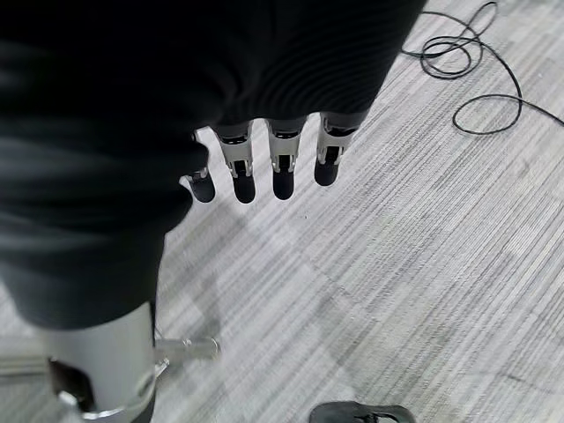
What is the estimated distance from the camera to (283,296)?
0.611 m

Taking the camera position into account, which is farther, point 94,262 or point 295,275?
point 295,275

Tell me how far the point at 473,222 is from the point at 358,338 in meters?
0.358

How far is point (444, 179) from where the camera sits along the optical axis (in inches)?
25.51

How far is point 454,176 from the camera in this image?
2.128 feet

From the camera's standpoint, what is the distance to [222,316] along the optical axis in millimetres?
615

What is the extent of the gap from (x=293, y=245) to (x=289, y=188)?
0.459m

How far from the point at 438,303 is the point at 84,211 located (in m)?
0.657

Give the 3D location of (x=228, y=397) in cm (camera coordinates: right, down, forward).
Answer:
(-8.1, 35.1, 56.6)

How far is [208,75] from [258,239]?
0.613m

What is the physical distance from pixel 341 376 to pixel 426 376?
0.517ft

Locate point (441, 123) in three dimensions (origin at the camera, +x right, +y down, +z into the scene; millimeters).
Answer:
(434, -254, 701)

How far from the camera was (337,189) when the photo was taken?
0.668 metres

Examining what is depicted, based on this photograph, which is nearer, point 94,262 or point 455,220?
point 94,262

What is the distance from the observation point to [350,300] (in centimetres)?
59.1

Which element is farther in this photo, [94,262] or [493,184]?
[493,184]

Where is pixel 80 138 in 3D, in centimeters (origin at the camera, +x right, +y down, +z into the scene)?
(-2.8, -1.3, 4.1)

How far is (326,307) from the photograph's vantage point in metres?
0.590

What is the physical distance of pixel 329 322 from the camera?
58.1 cm

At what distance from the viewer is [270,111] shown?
0.203 ft

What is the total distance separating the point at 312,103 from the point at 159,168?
37 millimetres
